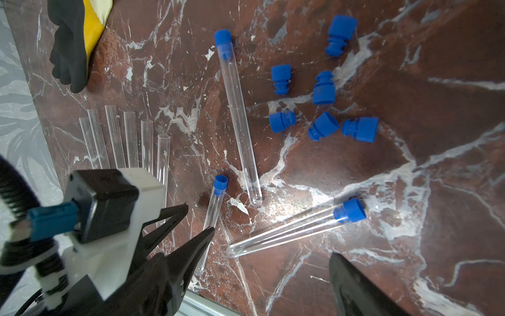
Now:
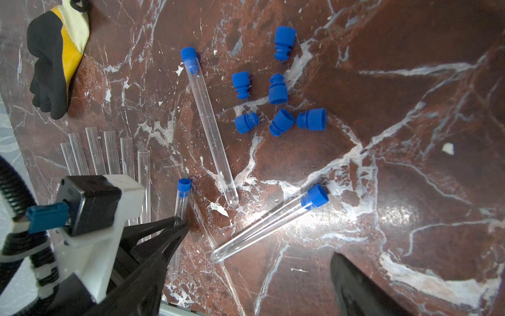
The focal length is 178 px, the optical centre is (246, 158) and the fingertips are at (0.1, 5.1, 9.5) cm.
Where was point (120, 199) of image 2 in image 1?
[137, 200]
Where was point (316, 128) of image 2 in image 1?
[365, 139]
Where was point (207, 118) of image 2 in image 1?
[236, 110]
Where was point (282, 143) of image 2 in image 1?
[319, 148]
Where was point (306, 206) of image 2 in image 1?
[340, 219]
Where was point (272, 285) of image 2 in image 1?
[287, 287]
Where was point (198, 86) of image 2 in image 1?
[229, 74]
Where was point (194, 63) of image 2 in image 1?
[228, 49]
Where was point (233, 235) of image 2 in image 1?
[252, 234]
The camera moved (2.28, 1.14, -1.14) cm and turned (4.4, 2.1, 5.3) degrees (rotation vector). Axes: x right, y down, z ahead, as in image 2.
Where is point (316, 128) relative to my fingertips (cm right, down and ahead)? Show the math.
Same point in image 1: (365, 139)
Lens distortion: small
Without the rotation = (365, 139) rotated by (-4.4, -2.1, -5.3) degrees = (353, 143)
Parallax in x = 353 - 316 = 37 px
Pixels from centre = 353 - 246 = 107 px
Depth = (focal length × move right - pixels from centre × move ahead) / parallax = (178 × 2.28 - 107 × (-1.14)) / 37 = (405.84 - (-121.98)) / 37 = 527.82 / 37 = 14.3 cm
Right of the camera ≈ 5.6 cm
Down from the camera ≈ -2.2 cm
From the fingertips = (right, down, depth) - fingertips = (5.6, -2.2, 14.3) - (0.1, 5.1, 9.5) = (5.5, -7.3, 4.8) cm
If I closed now, would that point be between the fingertips? no
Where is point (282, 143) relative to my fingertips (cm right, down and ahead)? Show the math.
Same point in image 1: (319, 148)
Lens distortion: small
Without the rotation = (319, 148) rotated by (-4.4, -2.1, -5.3) degrees = (311, 155)
Parallax in x = 311 - 282 = 29 px
Pixels from centre = 311 - 246 = 65 px
Depth = (focal length × move right - pixels from centre × move ahead) / parallax = (178 × 2.28 - 65 × (-1.14)) / 29 = (405.84 - (-74.1)) / 29 = 479.94 / 29 = 16.5 cm
Right of the camera = (x - centre x) × depth / focal length = (282 - 246) × 16.5 / 178 = 3.3 cm
Down from the camera = (y - centre y) × depth / focal length = (143 - 158) × 16.5 / 178 = -1.4 cm
From the fingertips = (right, down, depth) - fingertips = (3.3, -1.4, 16.5) - (0.1, 5.1, 9.5) = (3.2, -6.5, 7.0) cm
If I closed now, would that point be between the fingertips? no
